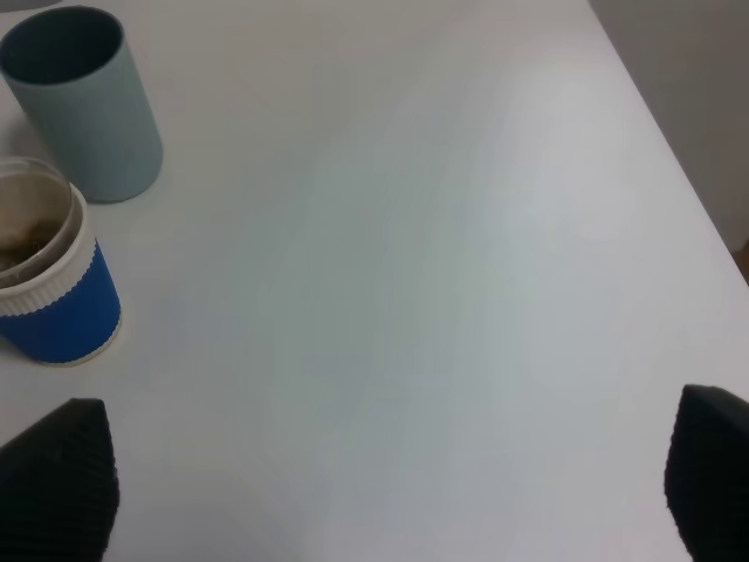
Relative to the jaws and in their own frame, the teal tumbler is 16 centimetres to the left, 1 centimetre up and 30 centimetres forward.
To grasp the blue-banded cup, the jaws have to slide left.
